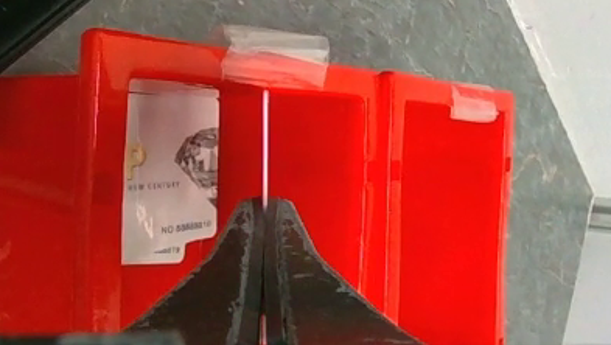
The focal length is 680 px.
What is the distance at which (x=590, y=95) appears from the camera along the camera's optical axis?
59.1cm

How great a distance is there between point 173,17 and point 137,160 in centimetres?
6.6

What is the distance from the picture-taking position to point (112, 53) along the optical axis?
14.3 centimetres

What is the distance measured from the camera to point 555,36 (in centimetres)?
54.1

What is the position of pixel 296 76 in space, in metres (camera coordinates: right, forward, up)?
(-0.003, 0.193, 0.028)

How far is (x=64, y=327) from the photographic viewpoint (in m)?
0.156

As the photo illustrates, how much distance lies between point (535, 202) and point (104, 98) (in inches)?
20.22

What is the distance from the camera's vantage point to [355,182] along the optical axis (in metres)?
0.235

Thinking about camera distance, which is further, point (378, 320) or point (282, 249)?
point (282, 249)

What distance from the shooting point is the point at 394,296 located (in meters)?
0.244

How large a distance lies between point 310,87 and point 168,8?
3.37 inches

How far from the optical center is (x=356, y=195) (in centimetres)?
23.5

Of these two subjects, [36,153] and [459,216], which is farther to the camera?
[459,216]

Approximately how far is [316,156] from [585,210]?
547 millimetres

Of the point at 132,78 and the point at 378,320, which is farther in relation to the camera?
the point at 132,78

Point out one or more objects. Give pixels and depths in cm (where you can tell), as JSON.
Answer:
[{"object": "thin card", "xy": [266, 142]}, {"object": "red bin", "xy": [56, 227], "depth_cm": 15.3}]

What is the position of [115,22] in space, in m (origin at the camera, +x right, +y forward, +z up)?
(-0.069, 0.238, 0.054)

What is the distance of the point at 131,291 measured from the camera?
249 millimetres
